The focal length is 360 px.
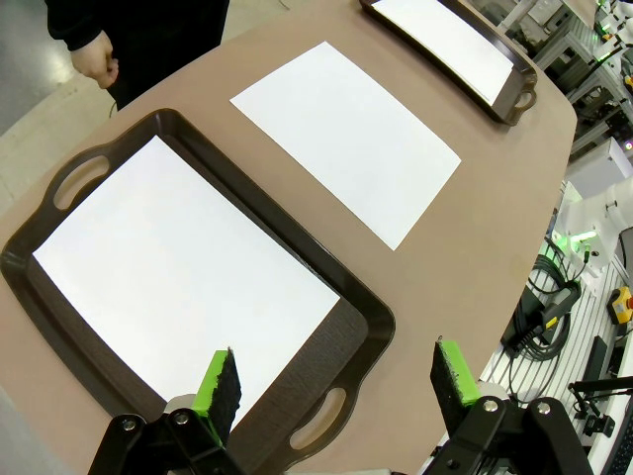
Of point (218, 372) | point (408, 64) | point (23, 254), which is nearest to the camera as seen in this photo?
point (218, 372)

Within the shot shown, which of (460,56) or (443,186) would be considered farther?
(460,56)

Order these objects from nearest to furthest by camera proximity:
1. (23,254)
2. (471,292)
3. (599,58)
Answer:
(23,254)
(471,292)
(599,58)

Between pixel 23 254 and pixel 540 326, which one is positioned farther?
pixel 540 326

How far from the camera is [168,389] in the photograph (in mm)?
316

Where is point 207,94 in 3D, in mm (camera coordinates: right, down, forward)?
(-146, -197, 436)

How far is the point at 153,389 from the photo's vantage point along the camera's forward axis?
31.1 cm

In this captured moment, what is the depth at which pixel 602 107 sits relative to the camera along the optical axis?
6.404ft

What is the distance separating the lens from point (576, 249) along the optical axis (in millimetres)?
767

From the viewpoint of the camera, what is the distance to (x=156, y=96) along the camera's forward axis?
413 millimetres

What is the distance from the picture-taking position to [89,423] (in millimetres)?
283

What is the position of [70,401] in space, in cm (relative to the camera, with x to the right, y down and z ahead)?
(-25.4, 16.4, 28.2)

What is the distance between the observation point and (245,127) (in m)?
0.438

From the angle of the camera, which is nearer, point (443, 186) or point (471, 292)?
point (471, 292)

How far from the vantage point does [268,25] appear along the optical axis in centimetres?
51.0

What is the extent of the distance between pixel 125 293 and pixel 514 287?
1.778ft

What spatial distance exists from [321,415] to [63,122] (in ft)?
5.277

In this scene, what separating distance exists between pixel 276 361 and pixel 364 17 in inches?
23.97

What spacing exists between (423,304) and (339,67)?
0.378 m

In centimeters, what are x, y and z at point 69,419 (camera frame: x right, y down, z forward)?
(-25.6, 18.3, 27.6)

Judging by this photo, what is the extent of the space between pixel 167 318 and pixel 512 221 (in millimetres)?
540

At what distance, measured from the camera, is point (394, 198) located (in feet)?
1.561

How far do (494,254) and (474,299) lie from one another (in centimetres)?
8.8
